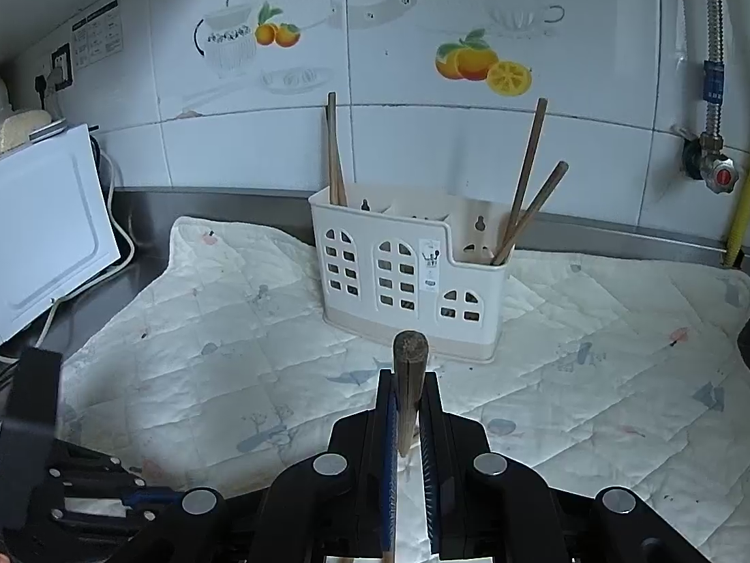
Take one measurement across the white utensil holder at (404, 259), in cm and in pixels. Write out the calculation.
True size ~ 14.8 cm
Edges: (394, 335), (415, 189)
Apparent size = sqrt((415 - 394)**2 + (335 - 189)**2) = 148 px
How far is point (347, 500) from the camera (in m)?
0.071
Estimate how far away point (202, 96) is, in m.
0.497
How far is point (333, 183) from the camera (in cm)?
42.5
